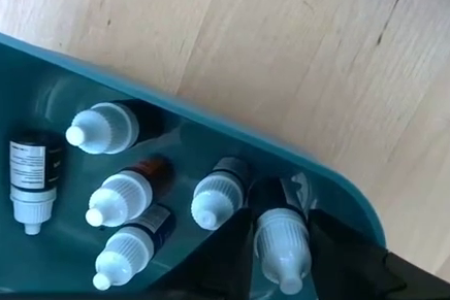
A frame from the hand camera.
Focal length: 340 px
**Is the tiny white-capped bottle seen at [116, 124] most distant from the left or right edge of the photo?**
right

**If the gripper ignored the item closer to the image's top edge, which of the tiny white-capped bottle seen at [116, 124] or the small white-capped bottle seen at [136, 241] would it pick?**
the small white-capped bottle

